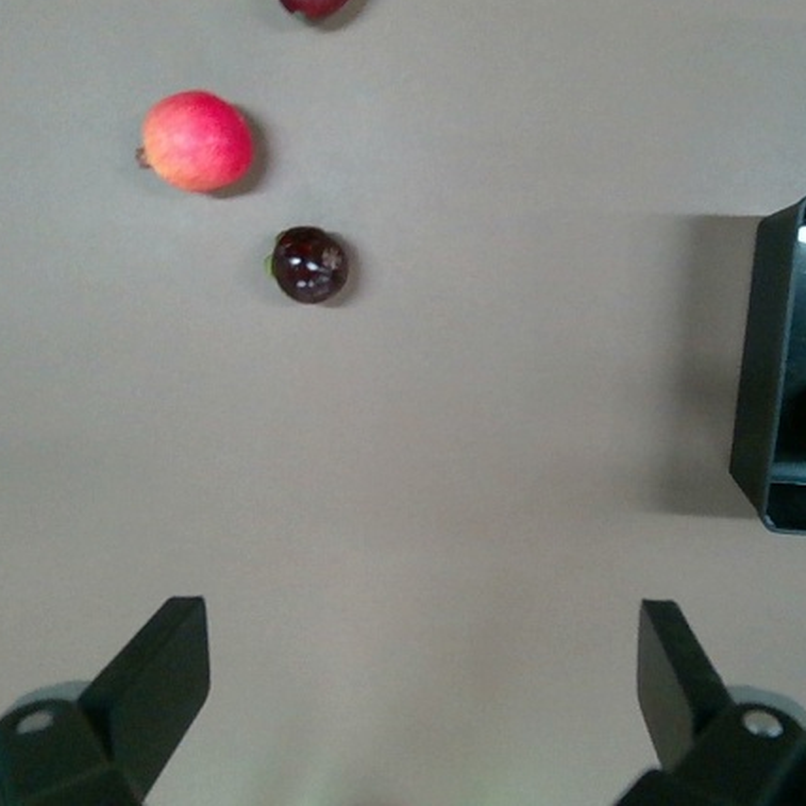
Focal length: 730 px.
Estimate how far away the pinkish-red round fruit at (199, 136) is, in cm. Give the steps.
True size: about 7.4 cm
Opposite edges: (175, 186), (219, 98)
Apparent size = sqrt((219 - 175)^2 + (186 - 98)^2) = 98 px
Distance = focal length * true size / apparent size = 730 * 7.4 / 98 = 55.1 cm
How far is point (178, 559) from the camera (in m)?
0.646
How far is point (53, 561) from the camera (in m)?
0.650
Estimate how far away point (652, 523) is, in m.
0.630
